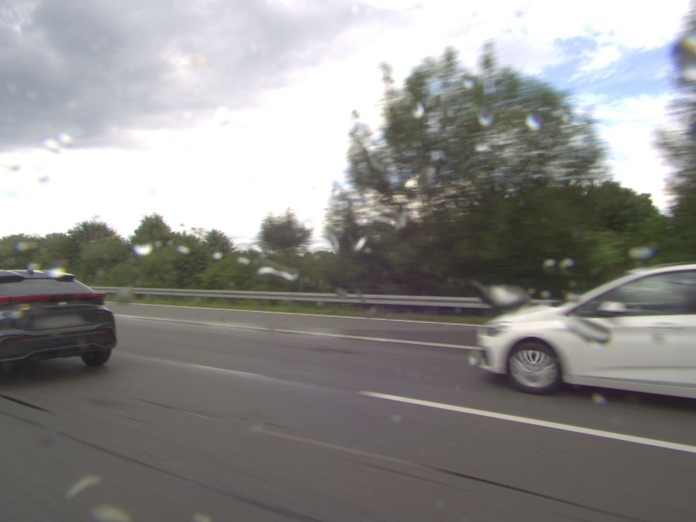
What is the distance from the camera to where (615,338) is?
4.78 metres

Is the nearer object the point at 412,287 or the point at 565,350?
the point at 565,350

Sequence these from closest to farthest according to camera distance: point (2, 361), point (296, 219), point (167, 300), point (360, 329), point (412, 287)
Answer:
1. point (2, 361)
2. point (360, 329)
3. point (412, 287)
4. point (167, 300)
5. point (296, 219)

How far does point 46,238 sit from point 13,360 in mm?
78364

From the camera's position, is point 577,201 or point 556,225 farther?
point 577,201

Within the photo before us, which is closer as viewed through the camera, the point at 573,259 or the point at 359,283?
the point at 573,259

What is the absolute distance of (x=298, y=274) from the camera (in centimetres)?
2146

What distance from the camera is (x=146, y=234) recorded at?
52.6 metres

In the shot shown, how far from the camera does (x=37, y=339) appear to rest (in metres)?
5.09

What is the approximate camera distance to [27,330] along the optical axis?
5021mm

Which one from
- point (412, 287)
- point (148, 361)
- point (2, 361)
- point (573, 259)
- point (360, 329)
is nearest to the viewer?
point (2, 361)

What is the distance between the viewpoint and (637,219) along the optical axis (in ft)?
127

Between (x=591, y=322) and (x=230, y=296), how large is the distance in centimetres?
1672

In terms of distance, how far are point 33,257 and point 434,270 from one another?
68020 mm

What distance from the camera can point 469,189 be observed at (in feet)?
52.0

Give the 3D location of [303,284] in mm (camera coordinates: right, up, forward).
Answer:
(-2188, -1126, 21446)

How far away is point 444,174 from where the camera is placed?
53.9 feet

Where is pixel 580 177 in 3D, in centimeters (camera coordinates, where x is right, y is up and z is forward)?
(845, 294, 1560)

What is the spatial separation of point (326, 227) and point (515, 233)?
25.8 ft

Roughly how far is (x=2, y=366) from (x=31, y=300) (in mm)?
761

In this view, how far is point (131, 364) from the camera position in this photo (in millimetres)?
6222

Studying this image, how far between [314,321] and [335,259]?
8.86m

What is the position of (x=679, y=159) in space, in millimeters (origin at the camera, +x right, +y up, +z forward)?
(10022, 2943, 12873)
